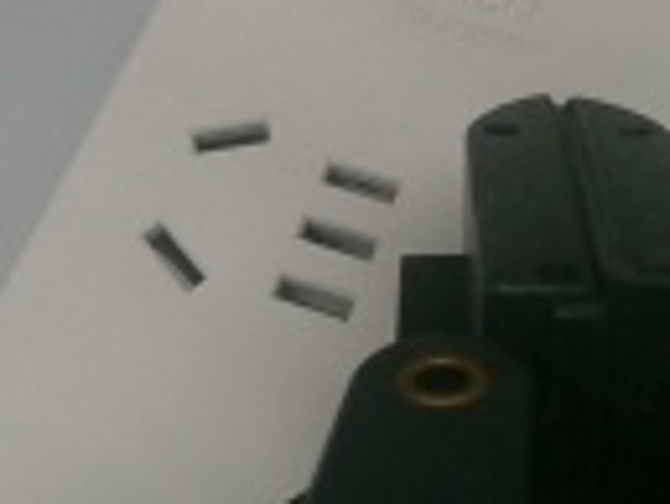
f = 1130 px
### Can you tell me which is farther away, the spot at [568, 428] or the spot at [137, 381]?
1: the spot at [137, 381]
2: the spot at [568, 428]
1

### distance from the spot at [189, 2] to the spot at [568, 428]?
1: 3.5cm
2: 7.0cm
2

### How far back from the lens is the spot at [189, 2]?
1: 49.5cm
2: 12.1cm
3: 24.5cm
2

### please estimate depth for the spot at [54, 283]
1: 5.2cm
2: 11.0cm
2

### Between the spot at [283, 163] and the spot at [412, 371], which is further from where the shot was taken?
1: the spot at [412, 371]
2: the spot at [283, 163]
2

